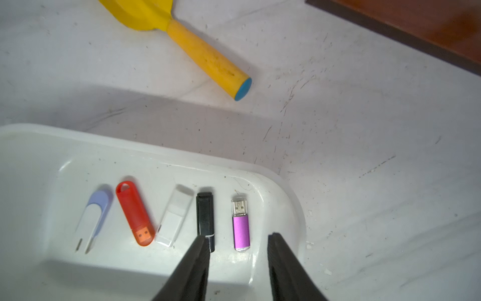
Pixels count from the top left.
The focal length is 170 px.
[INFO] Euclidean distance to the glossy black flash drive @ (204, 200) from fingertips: 8.7 centimetres
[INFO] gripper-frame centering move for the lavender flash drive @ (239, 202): right by 0.1 centimetres; down by 4.2 centimetres
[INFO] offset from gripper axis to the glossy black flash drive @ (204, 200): left by 3.6 centimetres; down by 3.5 centimetres
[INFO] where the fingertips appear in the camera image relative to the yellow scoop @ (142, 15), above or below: below
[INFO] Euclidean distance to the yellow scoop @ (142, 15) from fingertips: 22.2 centimetres
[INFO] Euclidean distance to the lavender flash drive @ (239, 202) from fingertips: 8.7 centimetres
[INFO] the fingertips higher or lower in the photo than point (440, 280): higher
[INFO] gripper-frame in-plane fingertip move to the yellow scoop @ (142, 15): left by 10.2 centimetres; up by 12.5 centimetres
